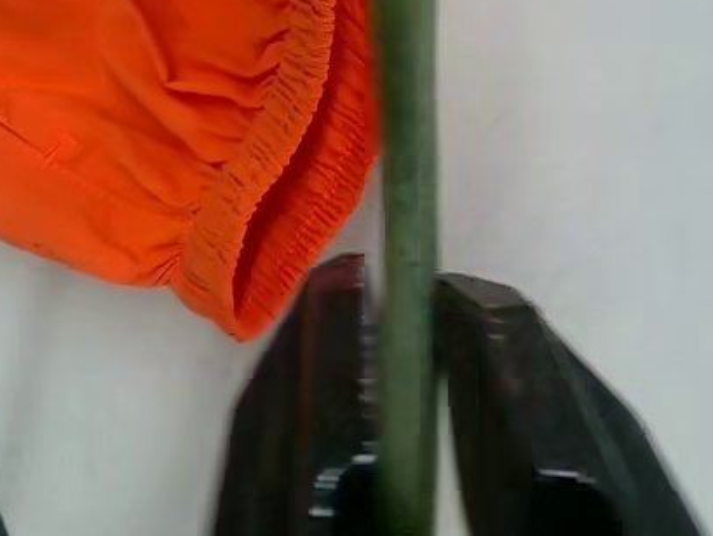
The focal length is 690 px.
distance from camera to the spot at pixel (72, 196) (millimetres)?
186 mm
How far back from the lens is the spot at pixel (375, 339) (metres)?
0.072 m
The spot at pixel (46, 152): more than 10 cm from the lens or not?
Yes
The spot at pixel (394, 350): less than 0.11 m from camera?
Yes
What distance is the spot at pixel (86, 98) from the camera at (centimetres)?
19.2 cm
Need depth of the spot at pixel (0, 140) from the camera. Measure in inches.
7.3 in
